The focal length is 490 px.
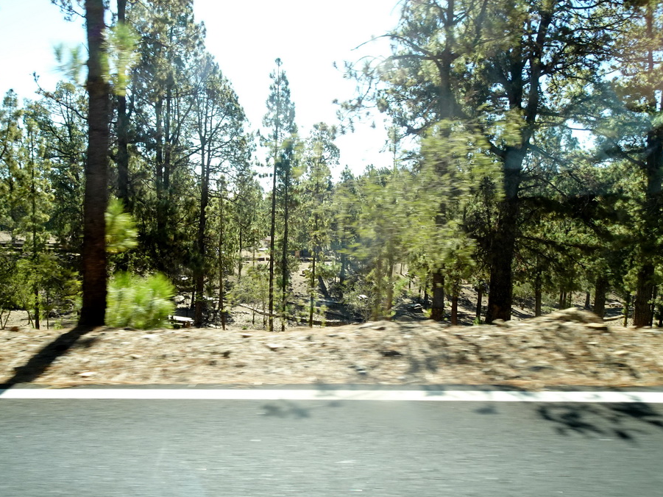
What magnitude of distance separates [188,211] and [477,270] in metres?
14.5

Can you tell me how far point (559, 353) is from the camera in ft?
15.3

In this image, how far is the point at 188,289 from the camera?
21.3 meters

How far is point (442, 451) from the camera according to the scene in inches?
106

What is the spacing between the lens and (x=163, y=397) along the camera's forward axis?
3563mm

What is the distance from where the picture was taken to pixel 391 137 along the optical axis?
13747mm

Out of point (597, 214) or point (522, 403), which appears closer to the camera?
point (522, 403)

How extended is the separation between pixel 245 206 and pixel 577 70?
70.3 feet

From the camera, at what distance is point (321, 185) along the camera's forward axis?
10.2 meters

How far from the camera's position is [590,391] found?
3654 millimetres

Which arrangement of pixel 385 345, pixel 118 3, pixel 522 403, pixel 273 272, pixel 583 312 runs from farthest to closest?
1. pixel 273 272
2. pixel 118 3
3. pixel 583 312
4. pixel 385 345
5. pixel 522 403

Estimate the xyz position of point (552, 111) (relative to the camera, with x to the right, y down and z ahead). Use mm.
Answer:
(6549, -4057, 14592)

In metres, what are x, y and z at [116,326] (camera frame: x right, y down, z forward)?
(-2.76, 1.01, 6.37)

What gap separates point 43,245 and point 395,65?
64.8 ft

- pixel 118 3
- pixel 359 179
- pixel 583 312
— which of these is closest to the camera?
pixel 583 312

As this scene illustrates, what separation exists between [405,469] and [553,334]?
3294 mm

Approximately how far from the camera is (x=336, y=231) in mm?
8807

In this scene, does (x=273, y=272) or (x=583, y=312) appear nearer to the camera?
(x=583, y=312)

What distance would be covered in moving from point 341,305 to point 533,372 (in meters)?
46.5

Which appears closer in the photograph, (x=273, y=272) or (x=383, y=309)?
(x=383, y=309)

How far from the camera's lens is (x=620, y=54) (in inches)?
537

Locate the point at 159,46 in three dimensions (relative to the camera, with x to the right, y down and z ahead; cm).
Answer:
(-652, -765, 1885)

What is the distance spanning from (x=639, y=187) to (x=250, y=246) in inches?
1218
